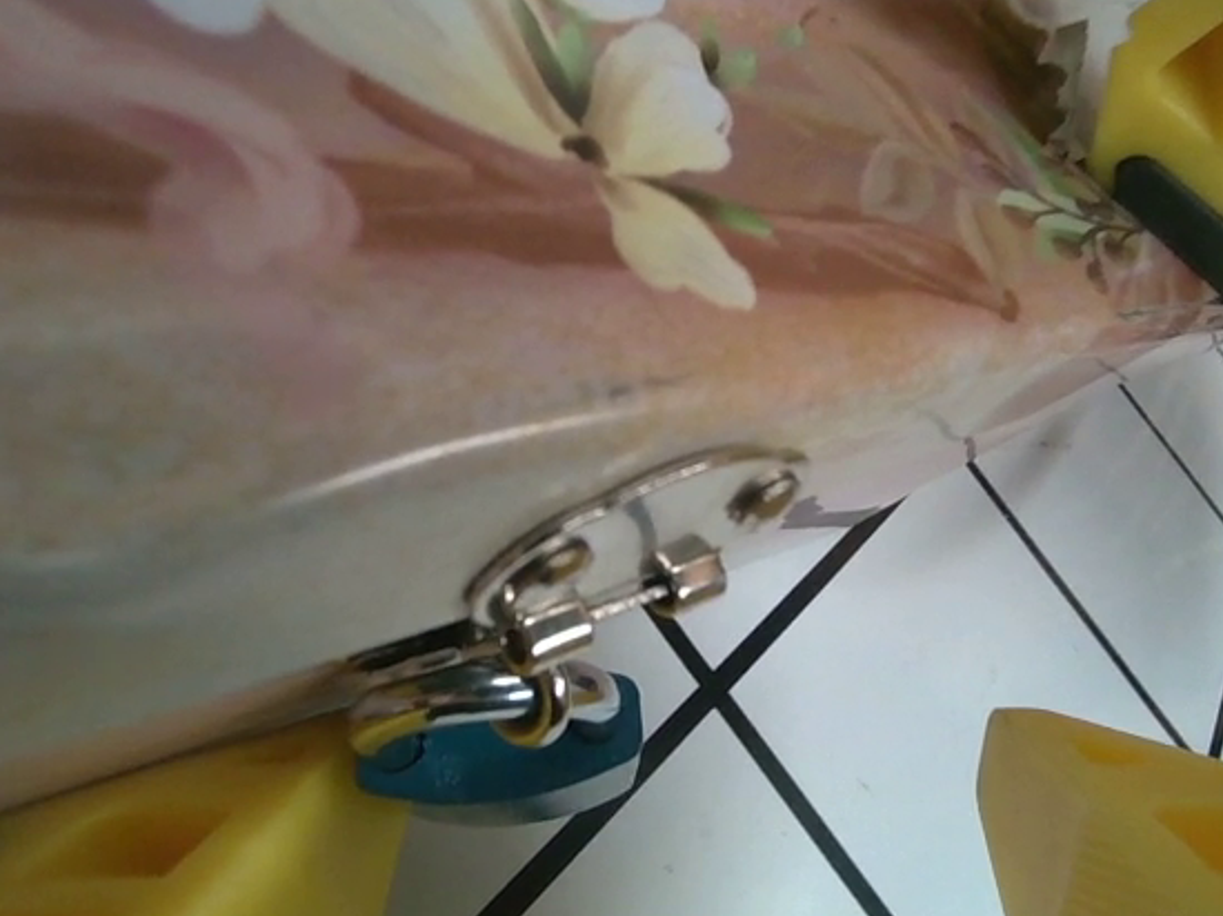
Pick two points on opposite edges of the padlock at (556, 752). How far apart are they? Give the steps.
Physical size ≈ 2.1 cm
Opposite edges: (411, 801), (641, 724)
Size in pixels = √((641 - 411)² + (801 - 724)²) = 243 px
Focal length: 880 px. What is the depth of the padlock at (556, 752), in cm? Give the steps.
Depth = focal length × physical size / size in pixels = 880 × 2.1 / 243 = 7.6 cm
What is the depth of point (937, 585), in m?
0.181
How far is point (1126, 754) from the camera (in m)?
0.078
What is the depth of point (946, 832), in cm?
15.2
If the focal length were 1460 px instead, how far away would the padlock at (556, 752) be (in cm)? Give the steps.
Depth = focal length × physical size / size in pixels = 1460 × 2.1 / 243 = 12.6 cm
